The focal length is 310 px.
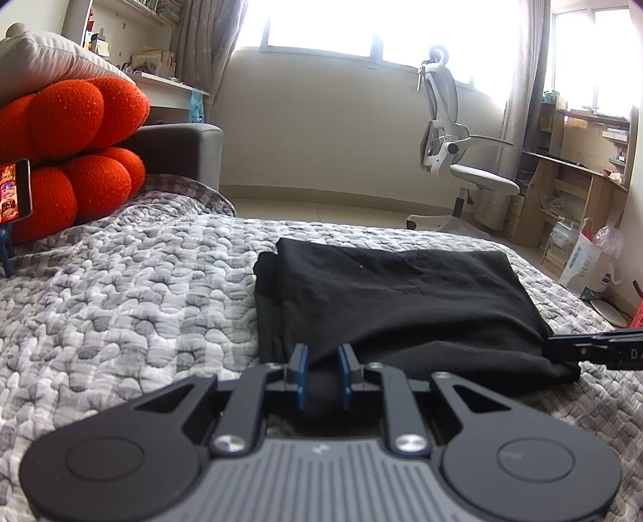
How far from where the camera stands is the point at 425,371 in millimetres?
151

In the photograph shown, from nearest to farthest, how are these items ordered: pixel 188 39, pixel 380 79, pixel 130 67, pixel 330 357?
pixel 330 357 → pixel 130 67 → pixel 188 39 → pixel 380 79

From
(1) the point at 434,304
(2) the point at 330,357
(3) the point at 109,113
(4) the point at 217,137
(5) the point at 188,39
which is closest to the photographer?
(2) the point at 330,357

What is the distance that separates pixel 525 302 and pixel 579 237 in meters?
1.703

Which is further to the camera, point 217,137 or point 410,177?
point 410,177

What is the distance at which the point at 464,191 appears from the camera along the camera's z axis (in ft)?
5.280

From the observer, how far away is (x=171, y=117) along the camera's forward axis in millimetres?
1563

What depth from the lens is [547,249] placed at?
1653mm

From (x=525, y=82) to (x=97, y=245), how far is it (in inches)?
101.88

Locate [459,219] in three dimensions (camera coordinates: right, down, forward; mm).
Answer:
(814, -256, 1697)

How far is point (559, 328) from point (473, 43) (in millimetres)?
2521

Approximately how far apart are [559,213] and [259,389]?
2437 mm

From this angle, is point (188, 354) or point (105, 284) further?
point (105, 284)

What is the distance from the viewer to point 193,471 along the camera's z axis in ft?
0.148

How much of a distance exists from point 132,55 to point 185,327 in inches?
80.74

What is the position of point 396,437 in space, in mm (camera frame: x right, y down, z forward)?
(17, 39, 59)

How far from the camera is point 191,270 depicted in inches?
9.86

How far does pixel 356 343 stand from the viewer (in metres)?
0.168

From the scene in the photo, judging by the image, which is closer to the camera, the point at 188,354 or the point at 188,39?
the point at 188,354

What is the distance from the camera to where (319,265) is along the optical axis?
0.779ft

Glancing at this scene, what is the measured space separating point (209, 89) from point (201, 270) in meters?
1.944

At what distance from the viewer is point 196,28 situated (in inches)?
57.70

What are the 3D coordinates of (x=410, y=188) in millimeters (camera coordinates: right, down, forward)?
(671, -551, 2225)
